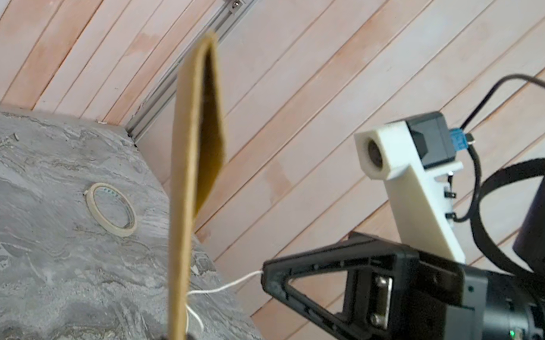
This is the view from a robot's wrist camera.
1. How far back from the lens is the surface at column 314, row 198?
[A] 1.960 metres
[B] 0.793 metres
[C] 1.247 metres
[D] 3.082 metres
[B] 0.793 metres
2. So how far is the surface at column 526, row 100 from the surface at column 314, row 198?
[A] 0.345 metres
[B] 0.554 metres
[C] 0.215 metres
[A] 0.345 metres
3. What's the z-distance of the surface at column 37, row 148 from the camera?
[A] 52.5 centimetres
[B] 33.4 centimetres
[A] 52.5 centimetres
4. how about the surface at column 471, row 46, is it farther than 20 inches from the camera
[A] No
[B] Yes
[B] Yes
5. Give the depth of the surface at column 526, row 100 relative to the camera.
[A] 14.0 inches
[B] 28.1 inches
[B] 28.1 inches
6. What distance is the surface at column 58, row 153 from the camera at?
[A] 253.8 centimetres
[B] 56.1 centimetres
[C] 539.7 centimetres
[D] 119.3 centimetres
[B] 56.1 centimetres
